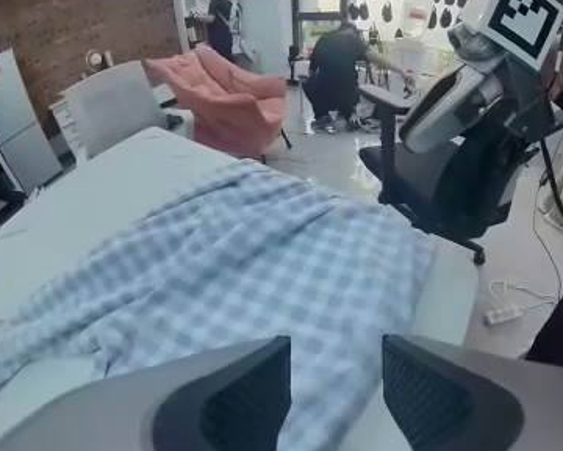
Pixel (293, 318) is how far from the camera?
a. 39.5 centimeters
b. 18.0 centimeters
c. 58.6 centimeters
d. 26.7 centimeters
b
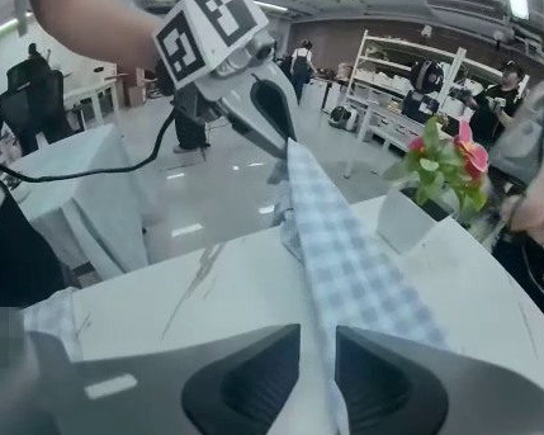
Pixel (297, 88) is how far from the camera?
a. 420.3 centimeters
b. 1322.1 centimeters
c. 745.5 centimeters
a
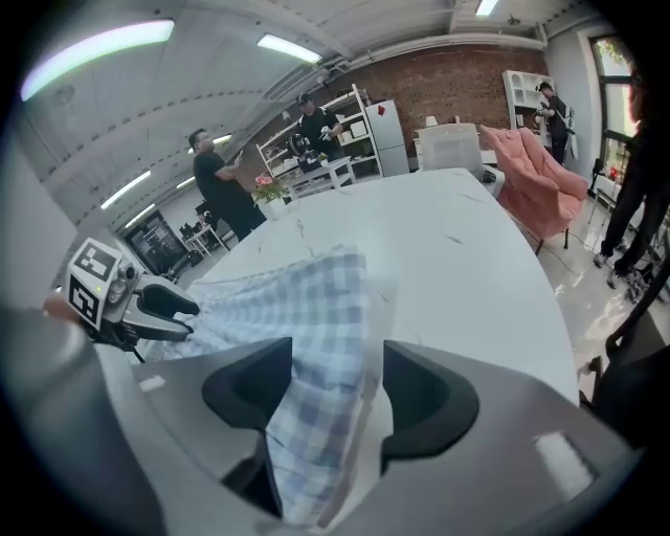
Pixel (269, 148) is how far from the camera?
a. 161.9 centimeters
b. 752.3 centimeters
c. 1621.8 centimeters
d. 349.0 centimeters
d
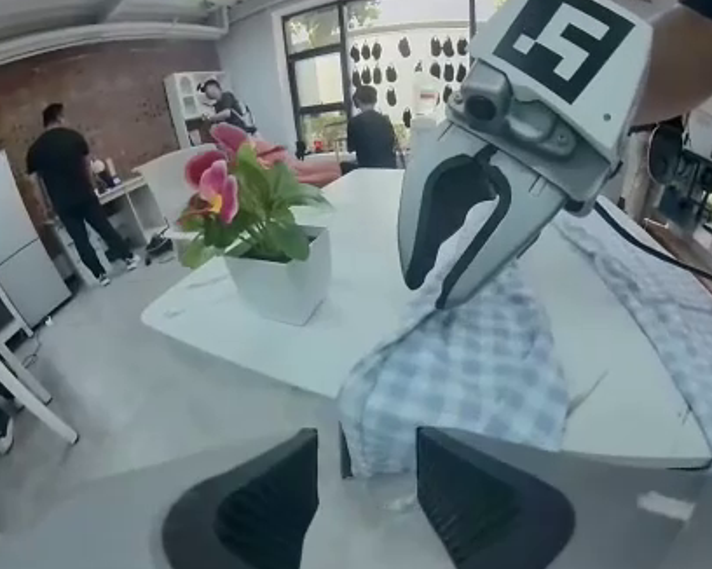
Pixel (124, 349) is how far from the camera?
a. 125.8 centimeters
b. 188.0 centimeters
a
